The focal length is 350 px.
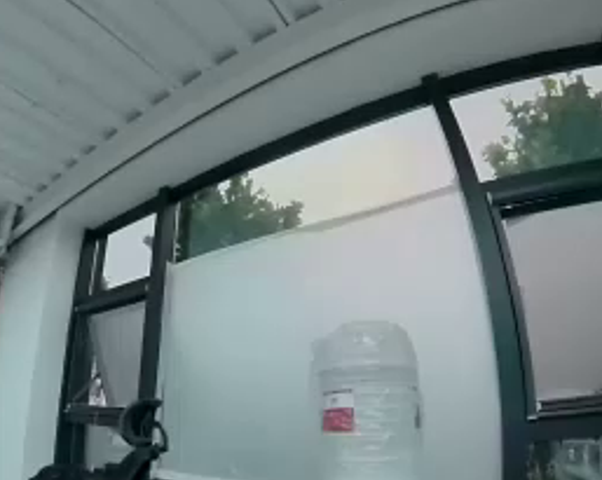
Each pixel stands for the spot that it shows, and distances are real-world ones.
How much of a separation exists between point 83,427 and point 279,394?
167.3 centimetres

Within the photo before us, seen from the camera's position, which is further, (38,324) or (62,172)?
(62,172)

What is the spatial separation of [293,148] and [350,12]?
75.9 cm

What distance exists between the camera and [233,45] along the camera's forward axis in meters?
1.891

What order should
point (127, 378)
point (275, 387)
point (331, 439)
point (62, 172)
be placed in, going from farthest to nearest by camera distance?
point (62, 172) → point (127, 378) → point (275, 387) → point (331, 439)

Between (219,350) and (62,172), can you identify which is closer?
(219,350)

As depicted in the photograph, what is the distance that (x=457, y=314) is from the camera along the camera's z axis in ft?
4.398

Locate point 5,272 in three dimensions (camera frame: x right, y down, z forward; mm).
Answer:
(-2867, 203, 2705)

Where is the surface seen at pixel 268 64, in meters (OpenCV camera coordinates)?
(-0.133, -0.903, 1.805)

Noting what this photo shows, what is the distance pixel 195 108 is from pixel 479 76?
4.828 feet

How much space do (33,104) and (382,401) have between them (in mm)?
2527

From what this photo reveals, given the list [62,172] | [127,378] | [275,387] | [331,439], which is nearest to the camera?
[331,439]

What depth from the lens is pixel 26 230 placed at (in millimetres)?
2690

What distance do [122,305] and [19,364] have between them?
0.989 metres

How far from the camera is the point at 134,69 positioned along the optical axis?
1.882 m

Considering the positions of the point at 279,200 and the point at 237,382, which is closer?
the point at 237,382

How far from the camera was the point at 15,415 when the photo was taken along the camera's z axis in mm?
1761

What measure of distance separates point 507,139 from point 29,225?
11.568ft

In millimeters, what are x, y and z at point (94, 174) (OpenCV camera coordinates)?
(-1427, -528, 2269)

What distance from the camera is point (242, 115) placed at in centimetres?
198.1

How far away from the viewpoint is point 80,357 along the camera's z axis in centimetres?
218.9

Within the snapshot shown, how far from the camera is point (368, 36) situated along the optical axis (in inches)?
65.70

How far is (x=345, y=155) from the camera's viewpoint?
193.2cm
